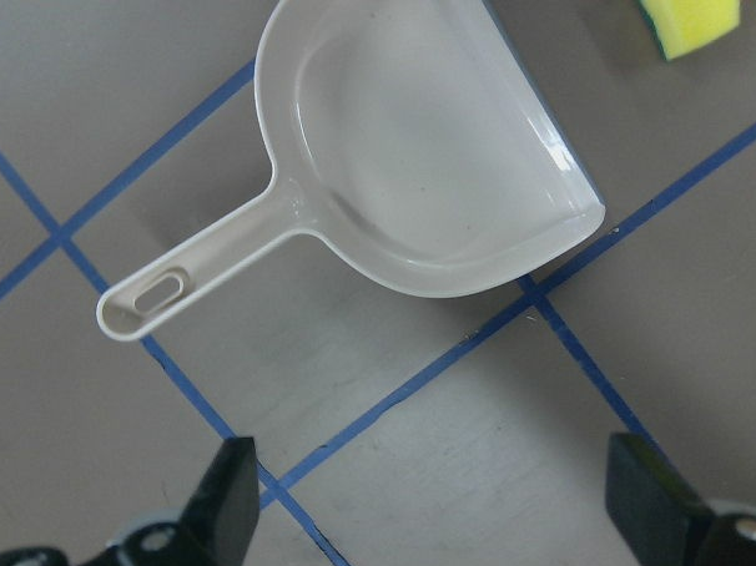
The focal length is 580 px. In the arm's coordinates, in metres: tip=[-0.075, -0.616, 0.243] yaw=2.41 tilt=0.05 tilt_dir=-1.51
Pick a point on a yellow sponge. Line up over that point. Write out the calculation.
Yellow sponge: pixel (685, 25)
Where the gripper would land: (426, 290)
Offset right in the picture ≈ 0.157 m
Offset up in the picture ≈ 0.164 m
Picture right, in the arm's axes = (cos(yaw), sin(yaw)) = (cos(2.41), sin(2.41)) = (-0.744, 0.668)
Picture up, in the arm's axes = (-sin(yaw), cos(yaw)) = (-0.668, -0.744)
Move = offset right * picture right + offset up * picture up = 0.157 * (-0.744, 0.668) + 0.164 * (-0.668, -0.744) = (-0.226, -0.017) m
Target = tip + move = (-0.075, -0.616) + (-0.226, -0.017) = (-0.301, -0.633) m
Length of the move = sqrt((-0.226)^2 + (-0.017)^2) = 0.227 m
Already lined up (within 0.02 m)? 0.227 >= 0.02, so no
